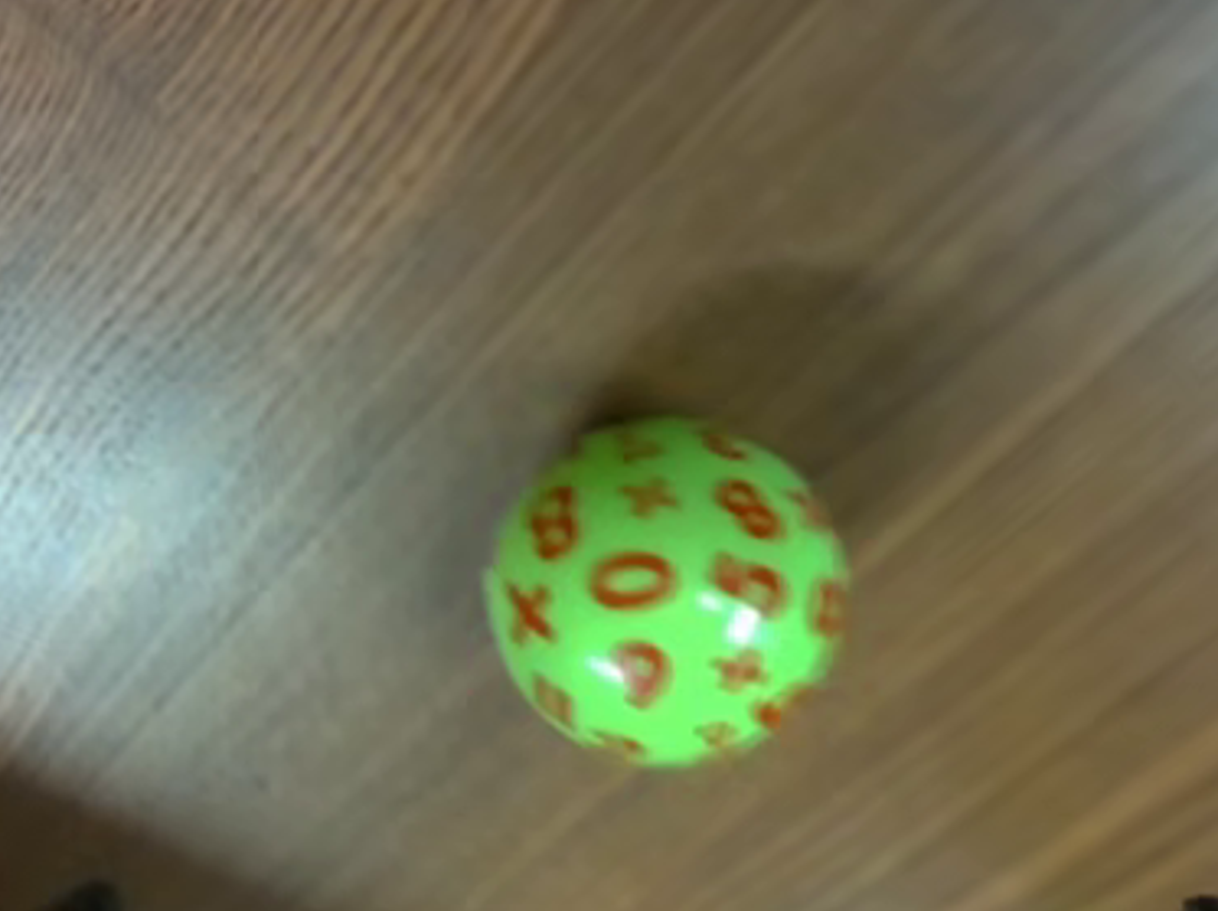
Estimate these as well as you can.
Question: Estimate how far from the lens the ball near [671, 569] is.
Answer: 172 mm

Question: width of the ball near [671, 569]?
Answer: 61 mm

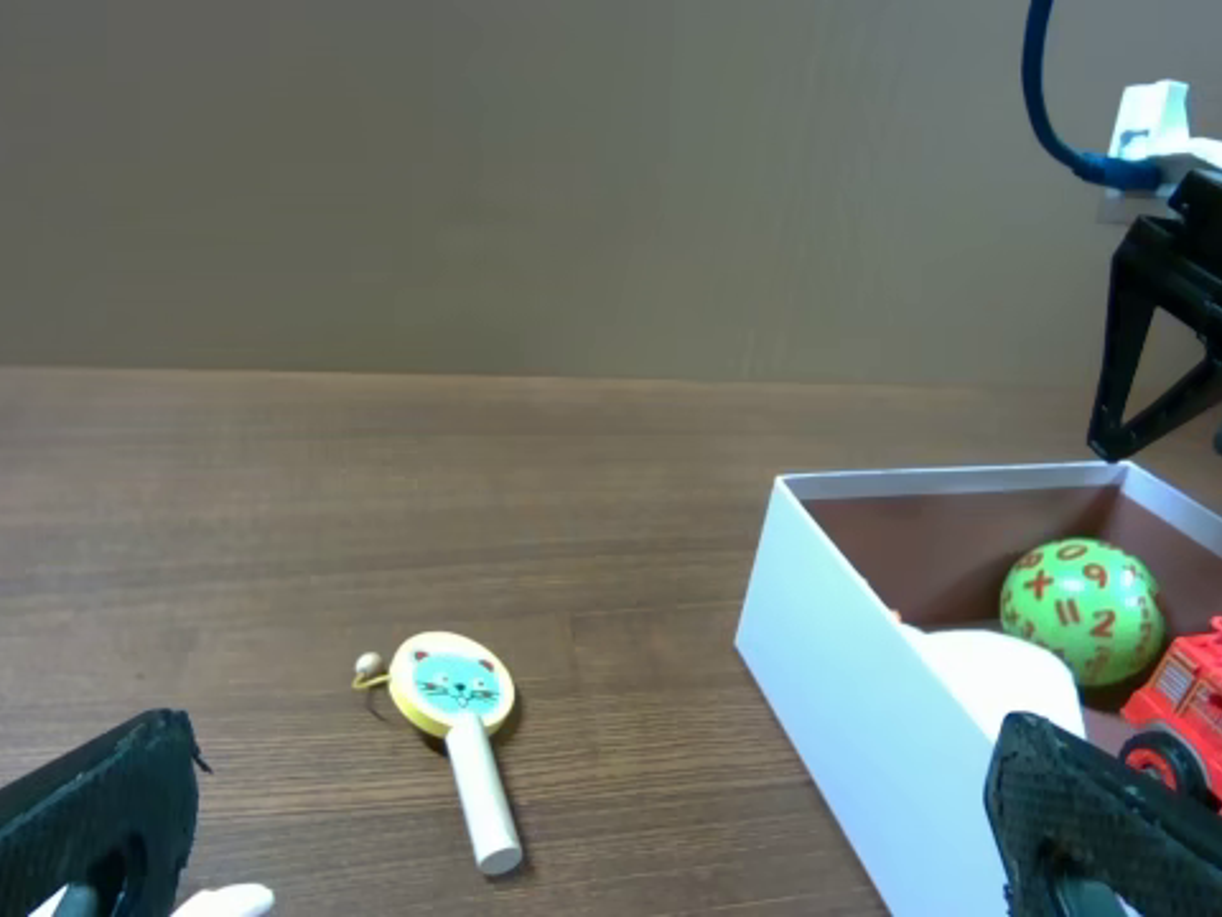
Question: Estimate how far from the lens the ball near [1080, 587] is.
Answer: 356 mm

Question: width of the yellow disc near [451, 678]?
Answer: 50 mm

